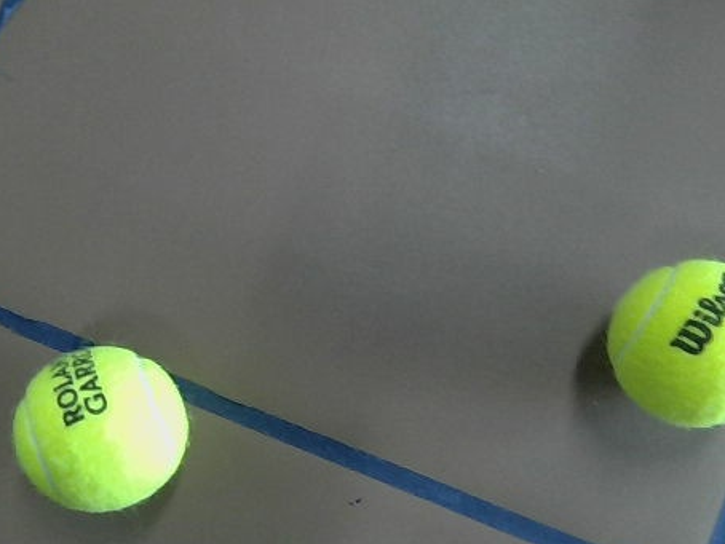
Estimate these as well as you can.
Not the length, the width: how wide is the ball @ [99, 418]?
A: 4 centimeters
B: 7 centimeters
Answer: B
